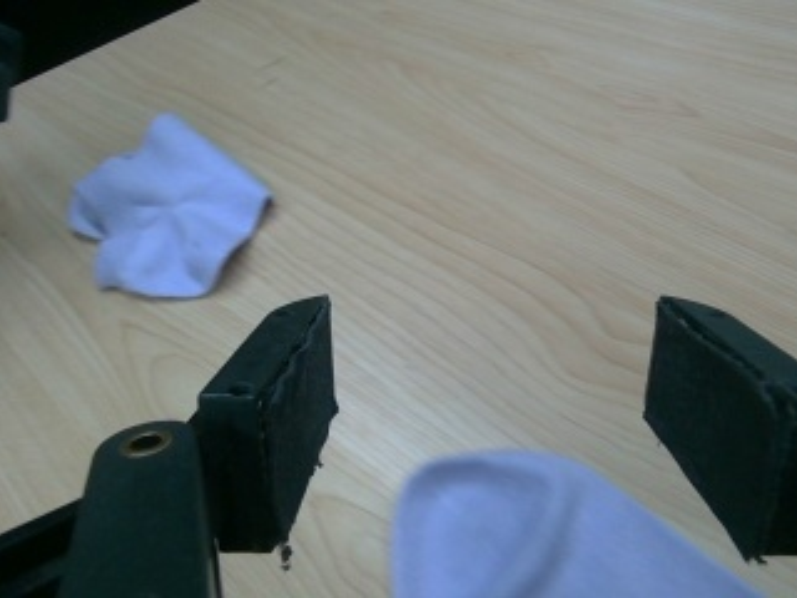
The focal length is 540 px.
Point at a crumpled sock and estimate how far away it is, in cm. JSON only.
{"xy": [168, 225], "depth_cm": 26.6}
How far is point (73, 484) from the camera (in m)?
0.194
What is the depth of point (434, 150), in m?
0.299
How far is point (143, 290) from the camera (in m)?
0.247
